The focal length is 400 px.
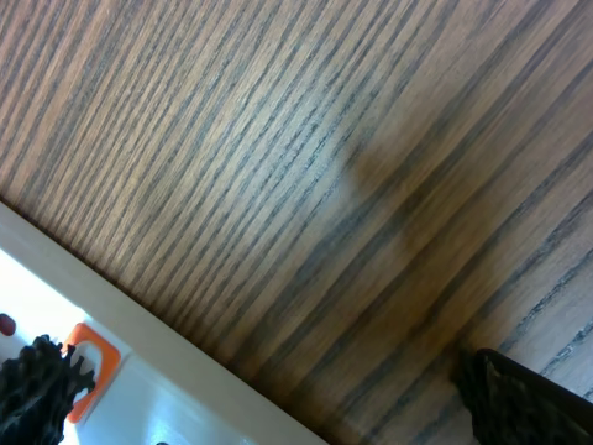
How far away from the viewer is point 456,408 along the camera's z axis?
0.104 meters

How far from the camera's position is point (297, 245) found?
10.8 cm

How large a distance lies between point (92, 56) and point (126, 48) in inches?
0.47

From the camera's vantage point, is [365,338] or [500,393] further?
[365,338]

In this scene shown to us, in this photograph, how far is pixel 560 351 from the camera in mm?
97

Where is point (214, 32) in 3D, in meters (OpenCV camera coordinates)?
(-0.022, -0.050, 0.105)

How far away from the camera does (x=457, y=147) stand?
96 mm

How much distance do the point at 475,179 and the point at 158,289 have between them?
92 mm

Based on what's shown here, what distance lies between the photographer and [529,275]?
9.6 centimetres

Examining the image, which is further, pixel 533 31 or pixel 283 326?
pixel 283 326

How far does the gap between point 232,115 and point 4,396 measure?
0.079 m

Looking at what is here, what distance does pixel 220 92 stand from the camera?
0.107 metres

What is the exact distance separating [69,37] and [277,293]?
97 millimetres

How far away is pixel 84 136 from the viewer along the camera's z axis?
0.118 meters

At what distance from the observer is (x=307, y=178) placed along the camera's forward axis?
10.5 centimetres

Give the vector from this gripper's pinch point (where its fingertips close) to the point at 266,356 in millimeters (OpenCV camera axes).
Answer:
(-4, 4, 19)

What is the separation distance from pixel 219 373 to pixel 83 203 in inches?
2.62

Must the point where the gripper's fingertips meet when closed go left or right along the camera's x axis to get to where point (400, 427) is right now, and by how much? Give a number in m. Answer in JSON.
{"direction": "right", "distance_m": 0.033}

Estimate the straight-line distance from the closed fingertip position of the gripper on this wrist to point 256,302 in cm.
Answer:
2.2

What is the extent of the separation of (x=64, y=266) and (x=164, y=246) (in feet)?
0.101

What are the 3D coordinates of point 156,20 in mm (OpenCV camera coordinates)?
(-39, -56, 108)

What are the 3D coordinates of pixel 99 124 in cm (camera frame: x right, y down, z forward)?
(-5.9, -2.9, 11.6)

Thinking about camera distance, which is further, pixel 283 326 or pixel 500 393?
pixel 283 326

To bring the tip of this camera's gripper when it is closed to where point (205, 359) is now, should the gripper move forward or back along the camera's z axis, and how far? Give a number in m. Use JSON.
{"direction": "forward", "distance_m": 0.019}

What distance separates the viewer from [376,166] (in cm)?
10.1
